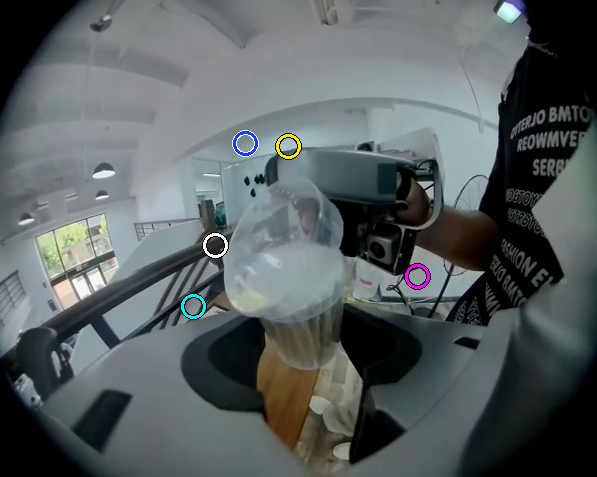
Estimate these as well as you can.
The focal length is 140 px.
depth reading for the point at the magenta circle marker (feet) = 4
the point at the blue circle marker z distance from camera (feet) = 11
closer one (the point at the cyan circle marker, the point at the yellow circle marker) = point at the cyan circle marker
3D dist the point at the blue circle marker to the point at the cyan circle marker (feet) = 13
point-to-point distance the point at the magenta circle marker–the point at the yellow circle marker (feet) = 12
